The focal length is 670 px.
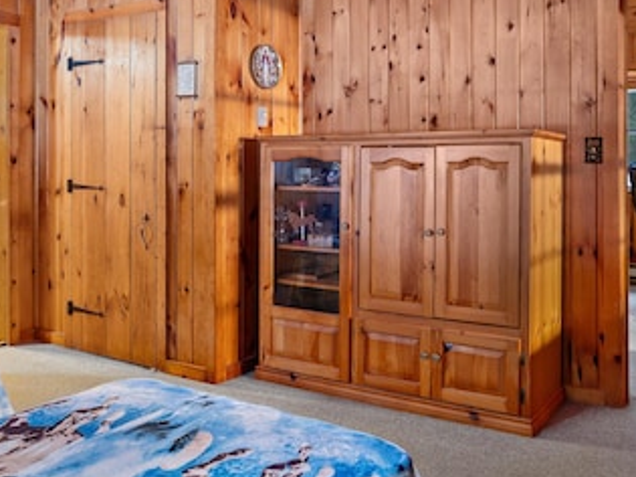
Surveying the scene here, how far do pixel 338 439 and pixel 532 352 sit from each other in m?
1.78

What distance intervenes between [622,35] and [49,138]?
353cm

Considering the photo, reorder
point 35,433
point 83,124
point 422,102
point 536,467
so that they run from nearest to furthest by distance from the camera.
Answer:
point 35,433 < point 536,467 < point 422,102 < point 83,124

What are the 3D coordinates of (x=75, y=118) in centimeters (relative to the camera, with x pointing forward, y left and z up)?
(432, 150, 77)

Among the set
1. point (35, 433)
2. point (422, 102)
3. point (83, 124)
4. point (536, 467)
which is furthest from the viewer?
point (83, 124)

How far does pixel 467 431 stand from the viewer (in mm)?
2940

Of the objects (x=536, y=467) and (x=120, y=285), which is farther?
(x=120, y=285)

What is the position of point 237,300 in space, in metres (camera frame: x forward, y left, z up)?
(3.81, 0.43, -0.33)

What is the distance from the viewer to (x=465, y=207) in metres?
2.97

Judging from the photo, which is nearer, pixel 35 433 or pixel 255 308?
pixel 35 433

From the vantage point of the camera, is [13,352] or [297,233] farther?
[13,352]

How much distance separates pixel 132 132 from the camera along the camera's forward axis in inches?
158

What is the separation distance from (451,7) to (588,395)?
2117mm

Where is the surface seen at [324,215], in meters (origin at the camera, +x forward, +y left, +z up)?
(3.53, -0.04, 0.13)

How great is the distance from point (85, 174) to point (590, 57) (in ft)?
10.00

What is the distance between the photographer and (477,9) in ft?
11.1

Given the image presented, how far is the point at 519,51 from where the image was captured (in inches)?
129

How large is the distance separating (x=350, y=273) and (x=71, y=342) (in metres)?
2.06

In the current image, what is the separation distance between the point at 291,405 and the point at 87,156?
6.75 feet

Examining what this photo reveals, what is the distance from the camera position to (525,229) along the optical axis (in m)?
2.82

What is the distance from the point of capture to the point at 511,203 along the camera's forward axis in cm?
284

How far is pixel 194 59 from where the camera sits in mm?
3659

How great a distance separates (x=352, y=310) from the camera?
337cm
